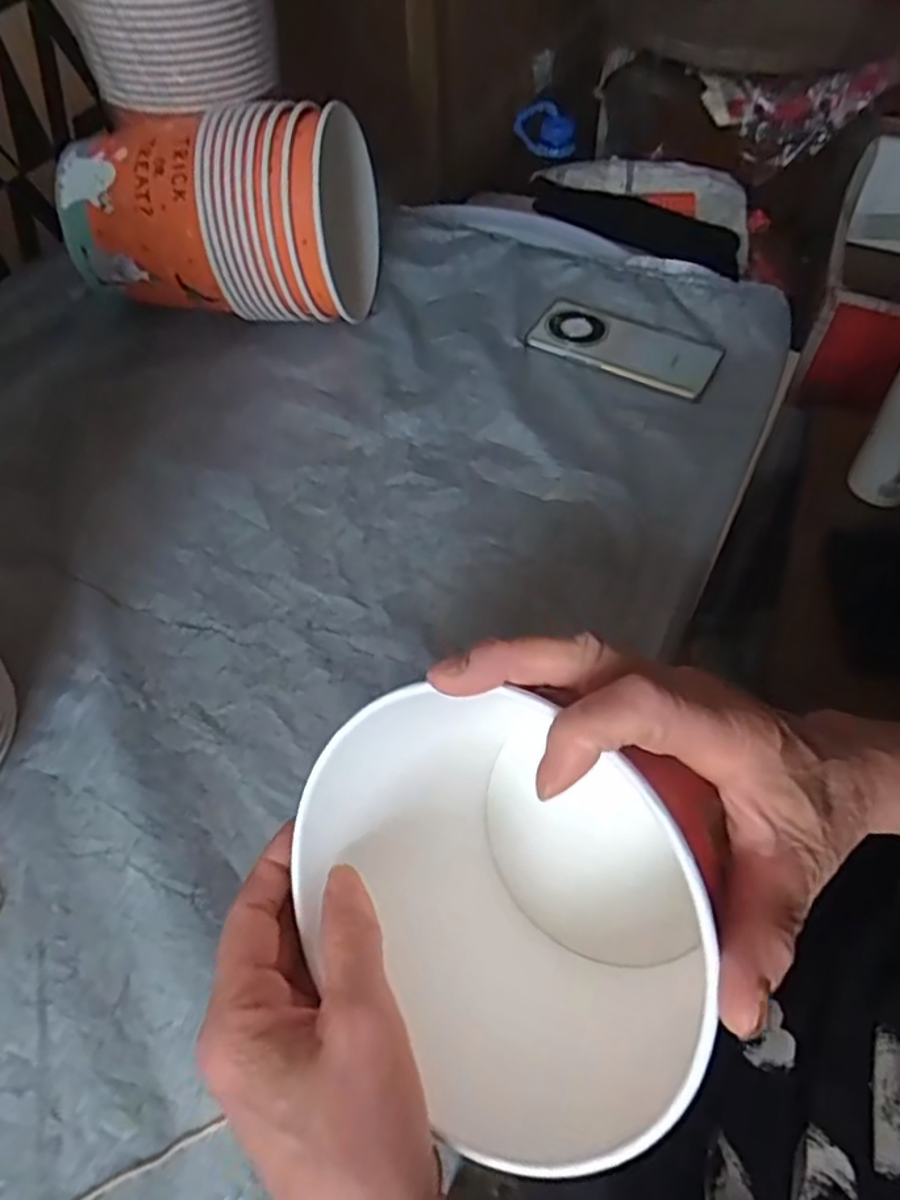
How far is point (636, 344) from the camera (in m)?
0.66
